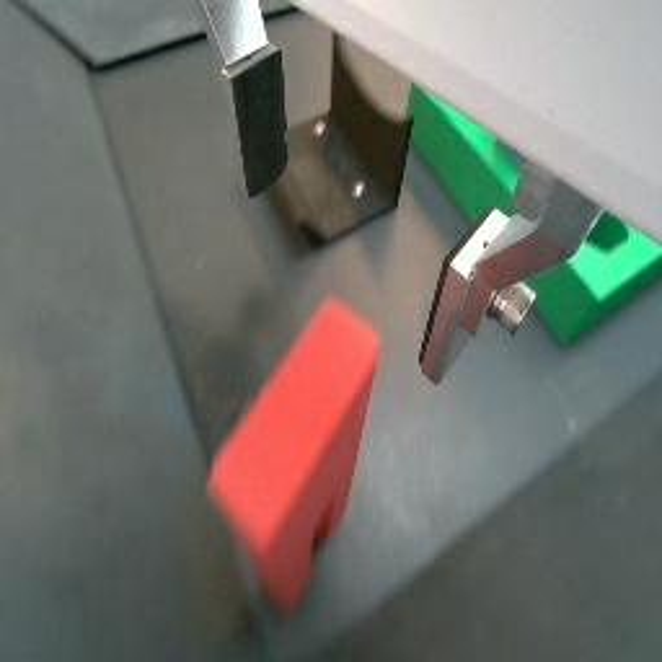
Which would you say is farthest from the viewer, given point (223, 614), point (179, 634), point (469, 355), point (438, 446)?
point (469, 355)

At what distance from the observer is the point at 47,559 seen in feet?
0.58

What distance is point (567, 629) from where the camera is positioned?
0.598ft

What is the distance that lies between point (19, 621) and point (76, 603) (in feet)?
0.07

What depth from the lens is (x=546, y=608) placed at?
19.4 cm

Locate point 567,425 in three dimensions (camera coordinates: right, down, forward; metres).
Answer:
(0.180, 0.052, 0.296)

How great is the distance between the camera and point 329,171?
0.39 metres

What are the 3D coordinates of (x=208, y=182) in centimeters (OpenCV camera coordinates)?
(-11.2, -10.8, 39.1)

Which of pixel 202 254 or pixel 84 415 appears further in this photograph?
pixel 202 254

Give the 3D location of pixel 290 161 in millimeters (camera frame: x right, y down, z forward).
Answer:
(-32, -124, 395)

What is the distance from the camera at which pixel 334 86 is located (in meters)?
0.40

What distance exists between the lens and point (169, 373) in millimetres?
285

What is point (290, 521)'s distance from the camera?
130mm

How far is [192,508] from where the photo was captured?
0.791ft

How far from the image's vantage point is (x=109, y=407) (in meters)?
0.24

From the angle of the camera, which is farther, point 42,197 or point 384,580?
point 42,197

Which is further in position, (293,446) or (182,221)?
(182,221)

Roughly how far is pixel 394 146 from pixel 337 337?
0.24 m

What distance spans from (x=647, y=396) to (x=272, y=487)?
0.30 metres

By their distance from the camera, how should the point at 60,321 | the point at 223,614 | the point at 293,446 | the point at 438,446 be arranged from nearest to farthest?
the point at 293,446, the point at 223,614, the point at 60,321, the point at 438,446

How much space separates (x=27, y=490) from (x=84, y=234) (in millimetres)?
167

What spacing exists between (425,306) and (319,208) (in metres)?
0.12

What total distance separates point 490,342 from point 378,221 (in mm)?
128
